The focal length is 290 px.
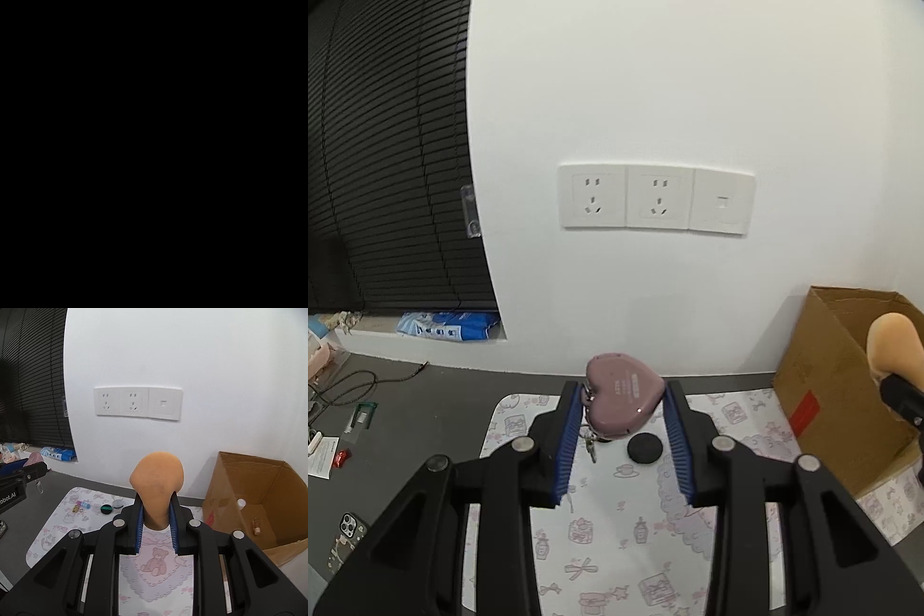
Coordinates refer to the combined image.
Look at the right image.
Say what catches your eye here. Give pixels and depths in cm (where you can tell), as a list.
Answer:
- patterned mat (630, 531): 30.3 cm
- black round lid (644, 447): 40.7 cm
- phone (349, 529)
- mauve heart-shaped case (621, 400): 10.9 cm

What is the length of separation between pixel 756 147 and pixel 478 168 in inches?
14.66

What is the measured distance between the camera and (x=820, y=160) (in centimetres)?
30.3

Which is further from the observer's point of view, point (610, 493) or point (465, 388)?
point (465, 388)

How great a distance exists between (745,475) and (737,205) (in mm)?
371

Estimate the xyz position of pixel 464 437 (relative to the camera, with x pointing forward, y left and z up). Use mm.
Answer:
(417, 263, -222)

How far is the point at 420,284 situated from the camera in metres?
0.492

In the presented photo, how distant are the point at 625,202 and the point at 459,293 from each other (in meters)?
0.357

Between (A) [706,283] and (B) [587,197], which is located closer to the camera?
(B) [587,197]

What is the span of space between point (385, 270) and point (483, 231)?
309 millimetres

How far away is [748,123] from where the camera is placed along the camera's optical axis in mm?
290

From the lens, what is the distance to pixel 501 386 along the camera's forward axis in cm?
52.0

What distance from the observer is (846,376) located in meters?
0.289

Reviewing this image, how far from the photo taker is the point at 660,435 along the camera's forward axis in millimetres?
435

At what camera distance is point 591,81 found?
272 mm

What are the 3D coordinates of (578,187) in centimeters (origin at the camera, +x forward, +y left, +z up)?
(34.9, 4.9, 15.5)

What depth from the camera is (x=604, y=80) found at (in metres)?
0.271
